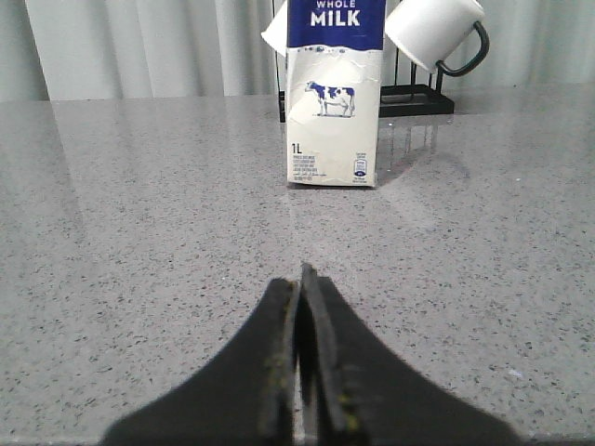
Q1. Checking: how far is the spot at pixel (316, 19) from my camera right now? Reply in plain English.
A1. 32.9 cm from the camera.

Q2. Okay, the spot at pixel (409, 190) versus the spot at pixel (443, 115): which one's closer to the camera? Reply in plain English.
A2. Pretty sure it's the spot at pixel (409, 190).

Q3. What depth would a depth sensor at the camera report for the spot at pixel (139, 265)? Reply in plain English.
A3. Approximately 28.8 cm.

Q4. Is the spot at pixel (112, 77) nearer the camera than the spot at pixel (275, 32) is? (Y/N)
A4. N

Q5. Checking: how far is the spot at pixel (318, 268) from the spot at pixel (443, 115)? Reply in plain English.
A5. 38.3 cm

